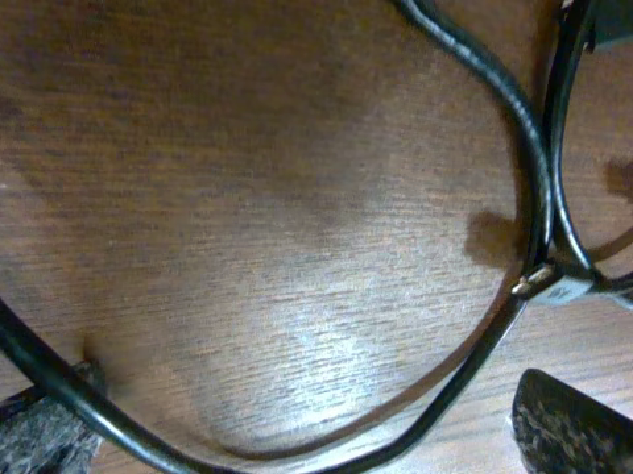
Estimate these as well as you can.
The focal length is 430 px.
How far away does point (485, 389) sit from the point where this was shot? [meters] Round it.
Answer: Roughly 0.16 meters from the viewpoint.
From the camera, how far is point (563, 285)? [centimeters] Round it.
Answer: Estimated at 13 centimeters.
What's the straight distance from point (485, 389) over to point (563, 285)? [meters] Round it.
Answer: About 0.05 meters, straight-line.
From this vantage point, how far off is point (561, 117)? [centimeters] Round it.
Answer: It's about 12 centimeters away.
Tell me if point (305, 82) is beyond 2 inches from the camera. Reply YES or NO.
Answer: YES
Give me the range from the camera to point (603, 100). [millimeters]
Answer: Its depth is about 126 millimeters.
